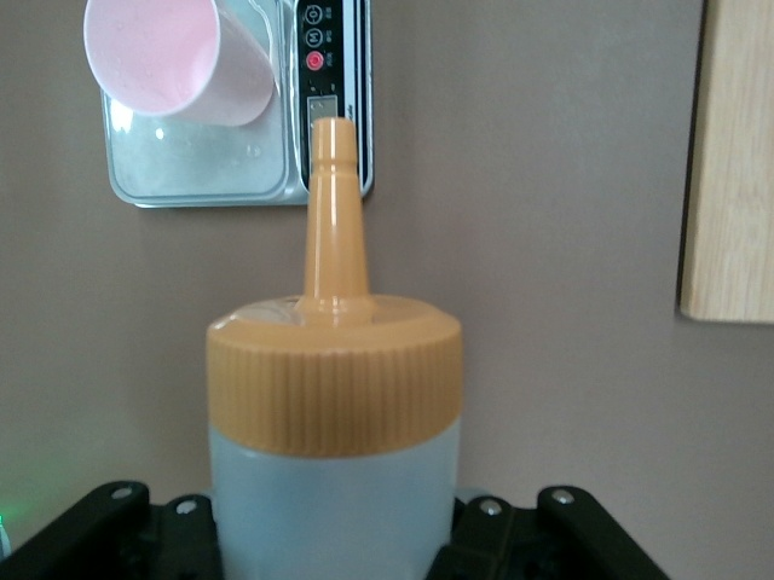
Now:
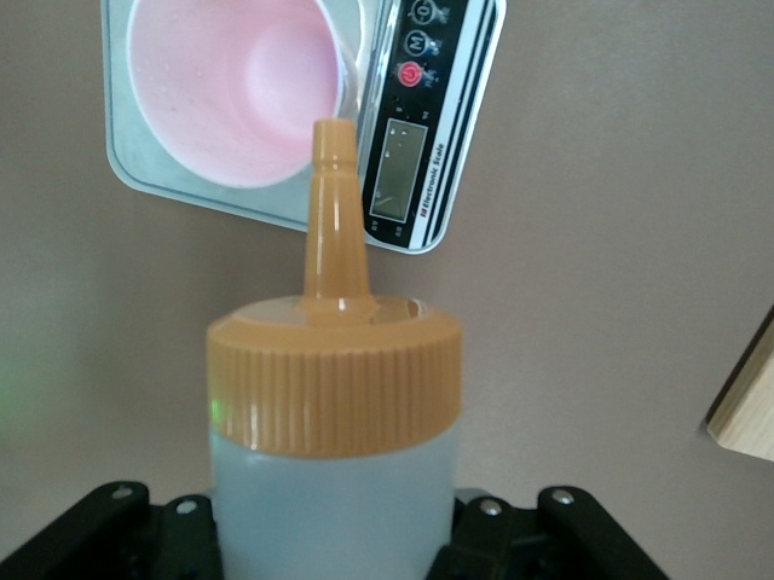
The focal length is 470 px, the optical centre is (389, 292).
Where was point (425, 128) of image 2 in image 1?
[335, 97]
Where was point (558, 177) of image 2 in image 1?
[456, 112]
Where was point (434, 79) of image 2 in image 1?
[333, 58]
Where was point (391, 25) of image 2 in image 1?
[293, 30]
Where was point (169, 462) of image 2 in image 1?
[194, 485]
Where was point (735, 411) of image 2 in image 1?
[692, 276]
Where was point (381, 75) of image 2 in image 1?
[295, 68]
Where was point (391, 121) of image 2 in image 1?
[309, 99]
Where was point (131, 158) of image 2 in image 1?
[127, 181]
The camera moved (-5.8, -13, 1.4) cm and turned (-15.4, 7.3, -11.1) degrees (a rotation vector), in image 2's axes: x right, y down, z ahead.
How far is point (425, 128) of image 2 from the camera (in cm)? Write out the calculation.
Same point in image 1: (335, 97)
Lens distortion: small
Corrected for the turn = (335, 97) rotated by (15.4, -7.3, 11.1) degrees = (319, -95)
Parallax in y = -95 - 128 = -223 px
Pixels from centre = -95 - 292 = -387 px
Depth = (focal length × move down - pixels from centre × move ahead) / parallax = (470 × (-13) - (-387) × 1.4) / (-223) = (-6110 - (-541.8)) / (-223) = -5568.2 / (-223) = 25.0 cm
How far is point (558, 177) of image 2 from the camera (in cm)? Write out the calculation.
Same point in image 1: (456, 112)
Lens distortion: small
Corrected for the turn = (456, 112) rotated by (15.4, -7.3, 11.1) degrees = (452, -35)
Parallax in y = -35 - 177 = -212 px
Pixels from centre = -35 - 292 = -327 px
Depth = (focal length × move down - pixels from centre × move ahead) / parallax = (470 × (-13) - (-327) × 1.4) / (-212) = (-6110 - (-457.8)) / (-212) = -5652.2 / (-212) = 26.7 cm
